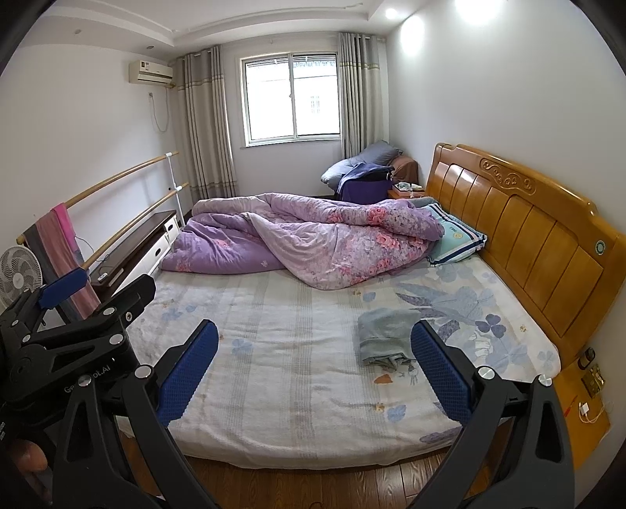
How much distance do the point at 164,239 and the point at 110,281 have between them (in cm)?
77.0

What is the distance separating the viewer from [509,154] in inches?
32.10

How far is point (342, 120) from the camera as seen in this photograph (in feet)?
8.680

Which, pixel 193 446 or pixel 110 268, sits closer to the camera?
pixel 193 446

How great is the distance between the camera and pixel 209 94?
2.335 metres

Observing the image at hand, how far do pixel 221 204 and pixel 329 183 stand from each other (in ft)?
4.164

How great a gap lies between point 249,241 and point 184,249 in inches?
13.84

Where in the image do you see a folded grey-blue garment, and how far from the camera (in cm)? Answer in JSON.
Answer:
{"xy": [382, 337], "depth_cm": 63.5}

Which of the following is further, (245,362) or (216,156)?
(216,156)

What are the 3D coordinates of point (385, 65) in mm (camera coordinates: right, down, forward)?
(919, -2381, 2226)

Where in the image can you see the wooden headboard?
(540, 243)

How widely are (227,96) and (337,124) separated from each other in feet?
4.863

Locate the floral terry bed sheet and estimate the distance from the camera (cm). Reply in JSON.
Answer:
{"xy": [274, 352], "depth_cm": 67.3}

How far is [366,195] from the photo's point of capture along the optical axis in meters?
2.094

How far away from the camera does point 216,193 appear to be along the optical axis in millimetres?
3003

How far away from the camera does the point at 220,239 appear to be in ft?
3.876

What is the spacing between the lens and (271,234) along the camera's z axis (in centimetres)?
109.1

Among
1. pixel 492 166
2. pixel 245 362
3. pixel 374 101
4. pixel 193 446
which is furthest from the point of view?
pixel 374 101

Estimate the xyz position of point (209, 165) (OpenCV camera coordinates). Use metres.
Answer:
(-1.366, -1.193, 2.835)

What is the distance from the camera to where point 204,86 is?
7.443ft
